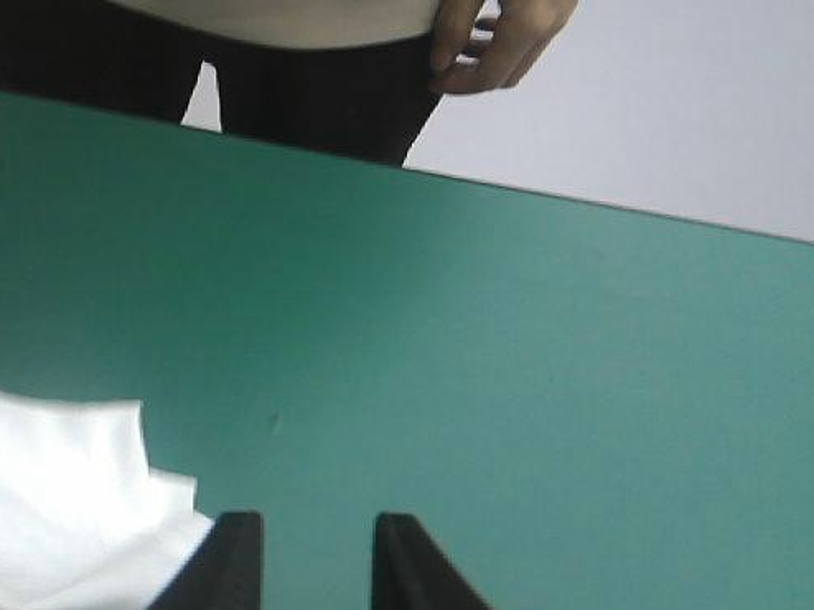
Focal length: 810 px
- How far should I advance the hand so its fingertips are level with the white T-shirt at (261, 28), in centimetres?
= 40
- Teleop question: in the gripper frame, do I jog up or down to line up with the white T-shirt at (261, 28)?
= up
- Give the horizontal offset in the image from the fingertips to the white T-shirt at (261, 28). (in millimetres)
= 29 left
